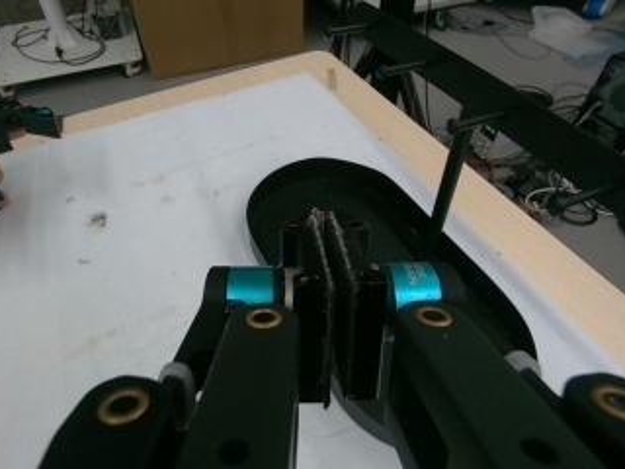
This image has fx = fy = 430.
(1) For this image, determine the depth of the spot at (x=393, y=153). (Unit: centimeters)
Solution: about 50.3 centimeters
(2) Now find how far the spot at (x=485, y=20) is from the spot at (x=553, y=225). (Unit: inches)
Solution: about 56.7 inches
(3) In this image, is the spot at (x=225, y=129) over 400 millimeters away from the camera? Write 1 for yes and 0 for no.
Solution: 1
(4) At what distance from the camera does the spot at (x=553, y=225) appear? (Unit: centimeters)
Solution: about 138.7 centimeters
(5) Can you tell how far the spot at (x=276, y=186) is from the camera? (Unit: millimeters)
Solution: about 447 millimeters
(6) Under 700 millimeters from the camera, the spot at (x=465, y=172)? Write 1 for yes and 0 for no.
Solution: 1
